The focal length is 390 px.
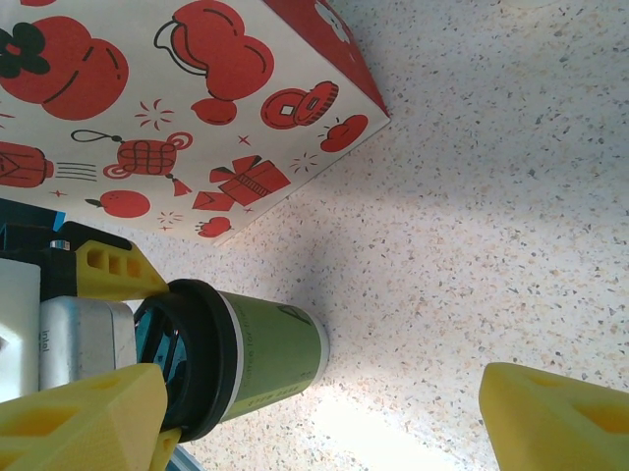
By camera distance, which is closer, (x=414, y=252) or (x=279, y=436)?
(x=414, y=252)

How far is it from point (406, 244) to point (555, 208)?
3.52 inches

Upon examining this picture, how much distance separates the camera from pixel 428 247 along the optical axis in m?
0.25

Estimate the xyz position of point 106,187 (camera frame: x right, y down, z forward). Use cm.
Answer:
(-14.4, -3.6, 26.3)

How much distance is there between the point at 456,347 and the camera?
0.23 m

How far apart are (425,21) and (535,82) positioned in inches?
3.94

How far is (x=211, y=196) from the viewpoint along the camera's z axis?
0.995 feet

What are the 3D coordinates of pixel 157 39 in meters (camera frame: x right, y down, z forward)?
(-0.075, -0.095, 0.181)

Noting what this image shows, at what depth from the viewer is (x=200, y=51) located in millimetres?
193

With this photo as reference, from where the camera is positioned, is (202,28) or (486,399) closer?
(486,399)

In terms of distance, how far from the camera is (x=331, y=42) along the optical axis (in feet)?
0.79

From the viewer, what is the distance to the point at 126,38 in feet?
0.58

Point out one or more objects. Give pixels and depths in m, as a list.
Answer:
- cup (265,358): 0.216 m

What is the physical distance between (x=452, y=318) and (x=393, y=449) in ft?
0.30

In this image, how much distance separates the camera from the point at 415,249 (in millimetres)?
255

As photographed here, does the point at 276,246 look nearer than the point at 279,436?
No

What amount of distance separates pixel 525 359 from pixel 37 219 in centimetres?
80.0

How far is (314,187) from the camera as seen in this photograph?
32.0 centimetres
